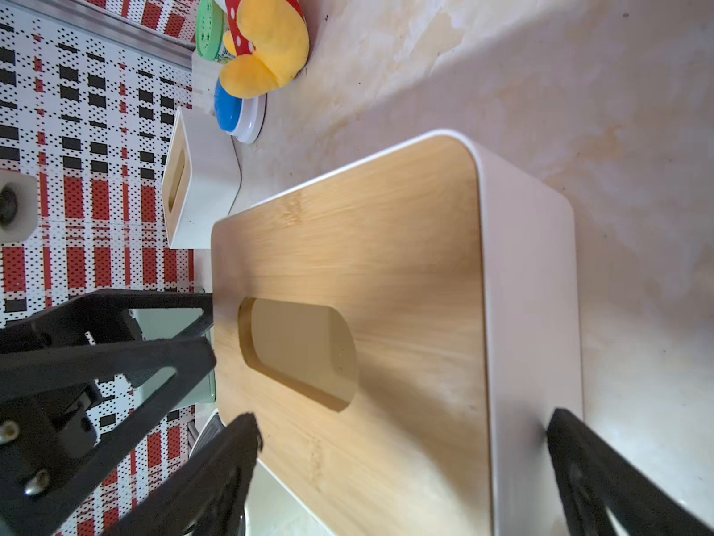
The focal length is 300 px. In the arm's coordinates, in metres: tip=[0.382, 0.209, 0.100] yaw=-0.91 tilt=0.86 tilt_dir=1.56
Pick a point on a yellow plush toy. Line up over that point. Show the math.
Yellow plush toy: pixel (267, 39)
Spot straight below the gripper: (398, 434)
Gap right in the picture ≈ -0.183 m
Gap up in the picture ≈ 0.229 m
Picture right, in the arm's axes = (cos(yaw), sin(yaw)) = (cos(-0.91), sin(-0.91)) = (0.614, -0.790)
Picture up, in the arm's axes = (-sin(yaw), cos(yaw)) = (0.790, 0.614)
Move = gap right * picture right + gap up * picture up = -0.183 * (0.614, -0.790) + 0.229 * (0.790, 0.614) = (0.069, 0.285) m
Goal = tip + move = (0.382, 0.209) + (0.069, 0.285) = (0.451, 0.494) m
Distance to move = sqrt(0.069^2 + 0.285^2) = 0.293 m
Lined up to begin with (within 0.02 m)? 0.293 >= 0.02, so no
